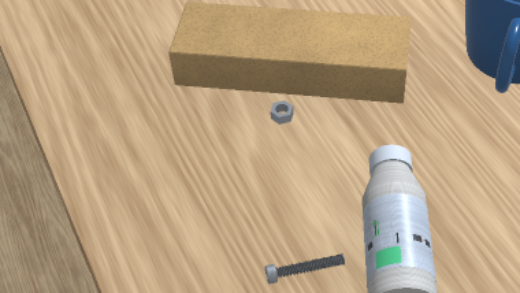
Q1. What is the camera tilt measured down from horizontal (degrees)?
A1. 49

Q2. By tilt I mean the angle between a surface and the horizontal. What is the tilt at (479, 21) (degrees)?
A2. 85

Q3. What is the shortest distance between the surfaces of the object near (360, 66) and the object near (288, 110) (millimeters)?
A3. 14

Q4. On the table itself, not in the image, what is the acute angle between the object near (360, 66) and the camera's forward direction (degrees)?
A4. 76

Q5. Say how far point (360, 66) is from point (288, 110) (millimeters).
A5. 65

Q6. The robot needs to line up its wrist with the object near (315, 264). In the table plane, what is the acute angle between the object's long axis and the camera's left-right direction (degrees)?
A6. 11

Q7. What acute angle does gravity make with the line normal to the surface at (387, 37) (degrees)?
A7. 0

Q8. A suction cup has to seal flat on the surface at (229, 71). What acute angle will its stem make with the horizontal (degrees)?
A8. 0

